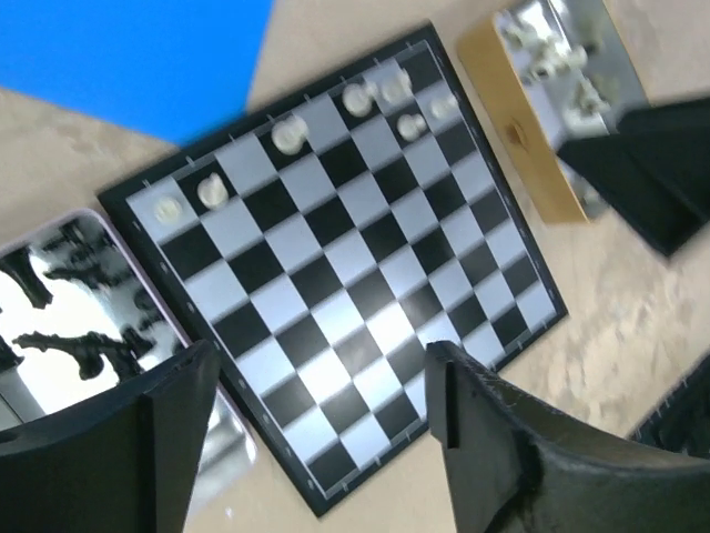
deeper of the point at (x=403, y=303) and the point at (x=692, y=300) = The point at (x=692, y=300).
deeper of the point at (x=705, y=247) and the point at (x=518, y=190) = The point at (x=705, y=247).
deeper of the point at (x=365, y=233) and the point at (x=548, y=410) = The point at (x=365, y=233).
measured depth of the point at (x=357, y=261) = 0.362 meters.
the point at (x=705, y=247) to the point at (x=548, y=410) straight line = 0.558 meters.
